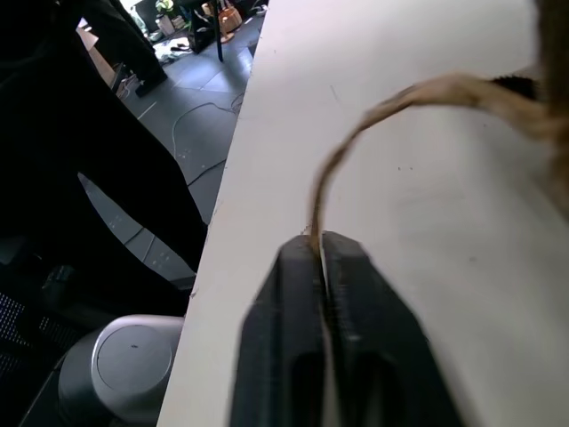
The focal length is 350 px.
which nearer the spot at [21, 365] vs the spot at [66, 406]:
The spot at [66, 406]
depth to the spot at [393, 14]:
22.6 cm
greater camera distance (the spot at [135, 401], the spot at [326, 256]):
The spot at [135, 401]
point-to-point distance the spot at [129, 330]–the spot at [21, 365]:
20.7 cm
